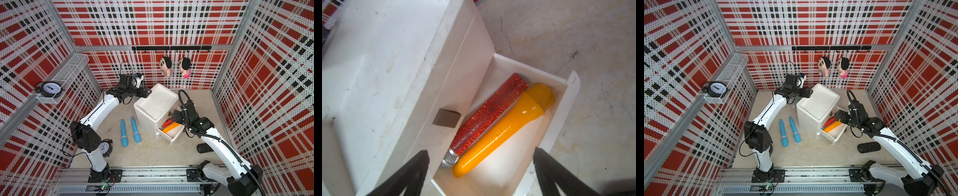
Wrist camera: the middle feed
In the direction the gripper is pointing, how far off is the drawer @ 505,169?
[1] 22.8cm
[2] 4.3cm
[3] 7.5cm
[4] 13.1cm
[3]

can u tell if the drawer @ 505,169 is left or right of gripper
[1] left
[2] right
[2]

